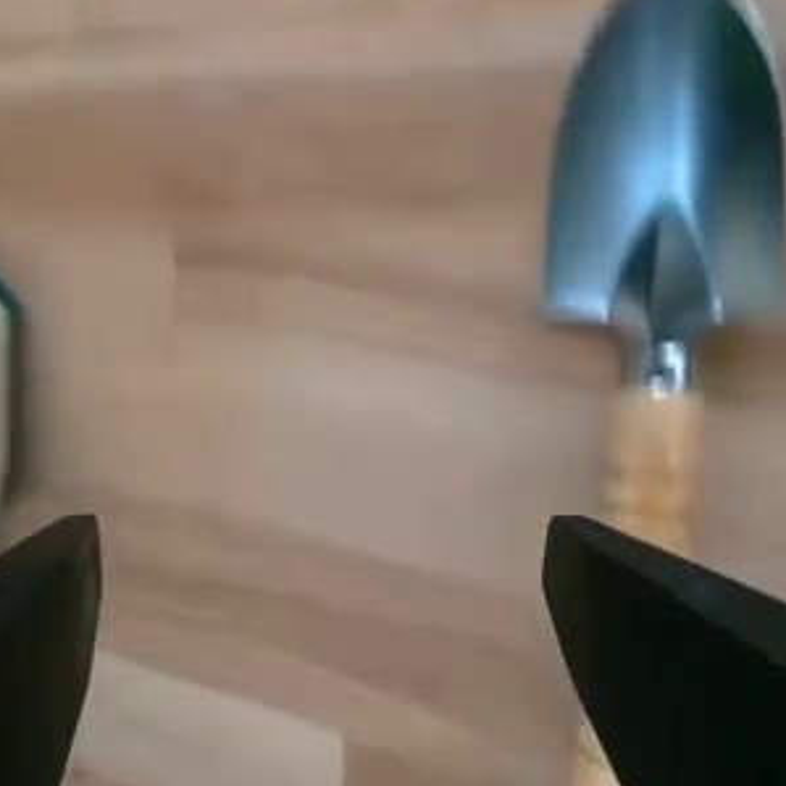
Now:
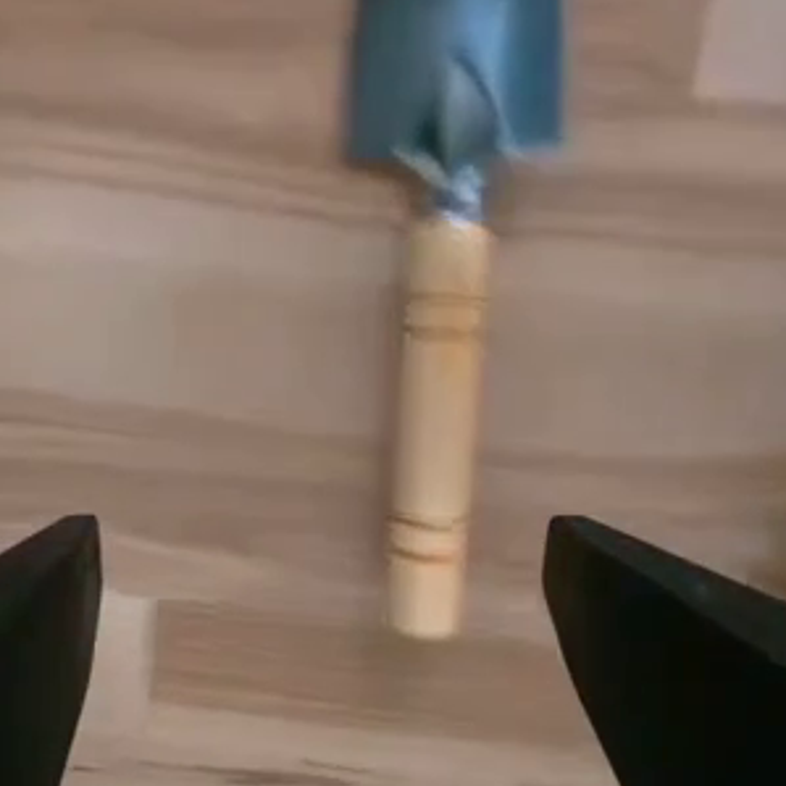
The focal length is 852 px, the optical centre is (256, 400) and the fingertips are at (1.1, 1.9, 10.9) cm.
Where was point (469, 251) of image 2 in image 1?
[666, 422]
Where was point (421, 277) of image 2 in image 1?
[623, 448]
